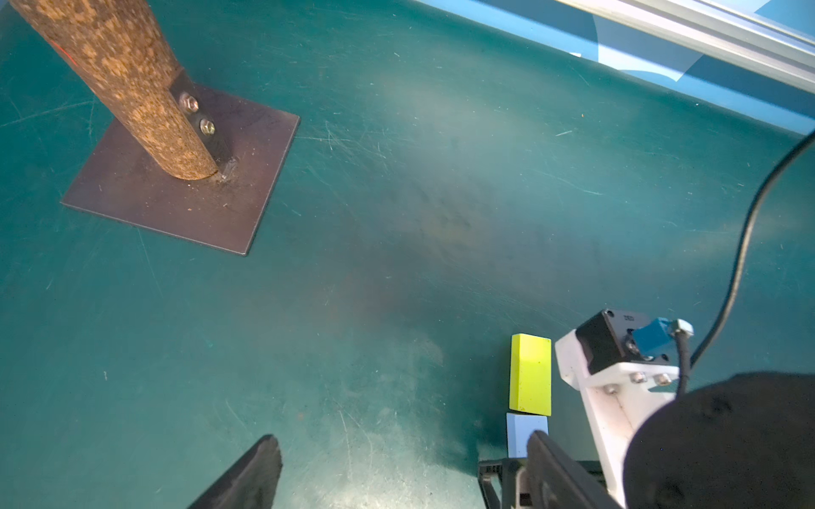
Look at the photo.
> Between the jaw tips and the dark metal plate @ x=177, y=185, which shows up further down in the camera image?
The jaw tips.
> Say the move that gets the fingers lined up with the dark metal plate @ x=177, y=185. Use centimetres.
19.0 to the left, 4.0 up
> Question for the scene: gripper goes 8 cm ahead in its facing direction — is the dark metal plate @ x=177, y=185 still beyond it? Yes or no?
Yes.
